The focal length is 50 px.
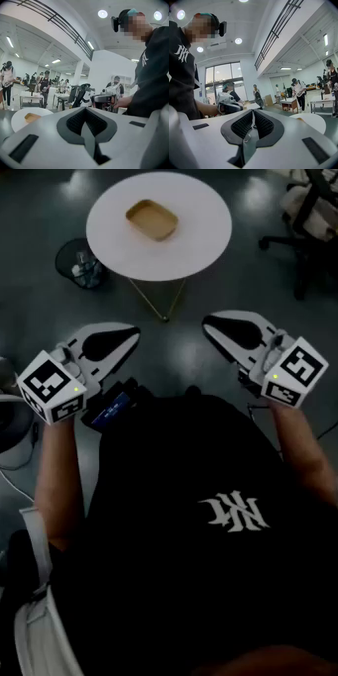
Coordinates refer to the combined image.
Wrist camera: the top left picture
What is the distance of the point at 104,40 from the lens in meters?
3.89

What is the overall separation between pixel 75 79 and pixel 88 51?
229.9 centimetres

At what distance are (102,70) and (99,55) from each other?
3.760ft

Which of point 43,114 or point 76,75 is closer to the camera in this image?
point 43,114

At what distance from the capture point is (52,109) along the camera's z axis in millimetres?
1521

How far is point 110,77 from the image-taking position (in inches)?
94.16

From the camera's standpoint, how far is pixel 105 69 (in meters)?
2.64

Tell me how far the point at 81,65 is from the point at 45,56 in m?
3.21

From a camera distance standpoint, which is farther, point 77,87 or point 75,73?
point 75,73

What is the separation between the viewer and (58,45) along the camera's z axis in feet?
5.04

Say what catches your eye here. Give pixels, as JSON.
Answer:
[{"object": "container", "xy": [32, 117]}]

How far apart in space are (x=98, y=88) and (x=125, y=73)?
1616mm

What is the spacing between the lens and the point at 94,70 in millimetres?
3026

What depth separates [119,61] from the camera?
2263 mm

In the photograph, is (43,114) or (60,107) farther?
(60,107)

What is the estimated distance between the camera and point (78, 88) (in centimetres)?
166.6

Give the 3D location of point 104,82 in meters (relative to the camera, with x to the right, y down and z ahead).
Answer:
(1.070, -0.096, 2.509)

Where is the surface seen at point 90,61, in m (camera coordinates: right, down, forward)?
(0.385, -1.526, 3.165)
